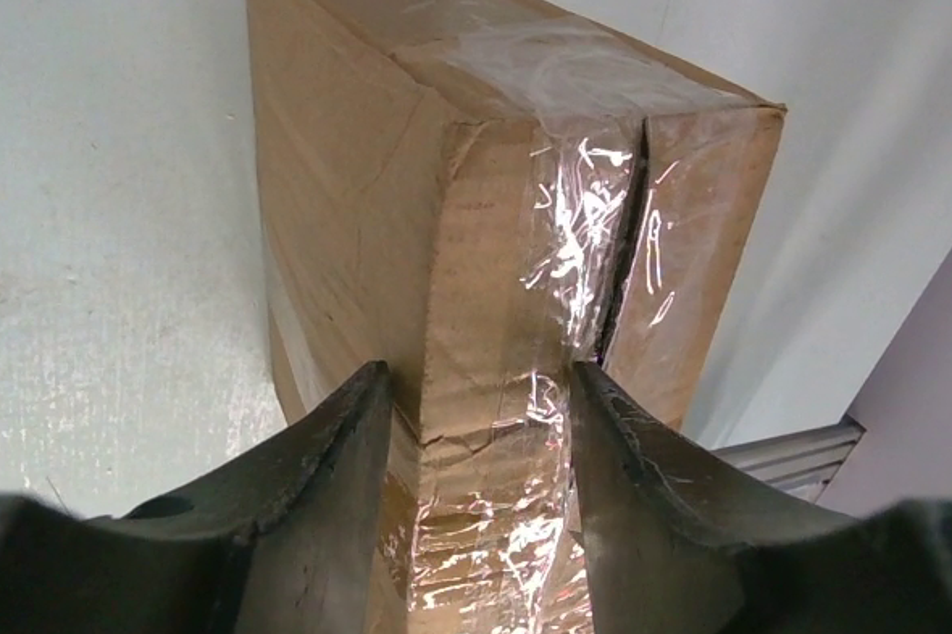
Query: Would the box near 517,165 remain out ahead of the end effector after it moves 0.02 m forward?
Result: No
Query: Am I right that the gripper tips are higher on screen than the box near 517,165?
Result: No
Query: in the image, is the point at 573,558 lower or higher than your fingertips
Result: Lower
